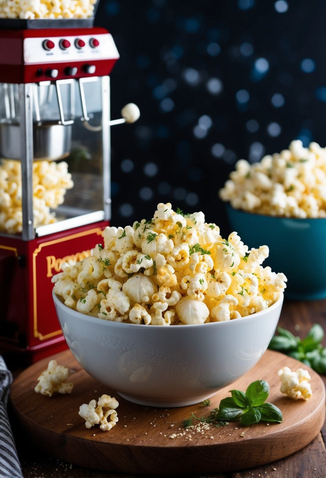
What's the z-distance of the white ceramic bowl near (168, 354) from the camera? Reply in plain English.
The z-distance from the camera to the white ceramic bowl near (168, 354) is 33 inches.
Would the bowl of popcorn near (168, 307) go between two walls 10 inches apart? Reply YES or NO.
YES
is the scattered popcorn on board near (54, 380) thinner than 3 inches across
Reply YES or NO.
YES
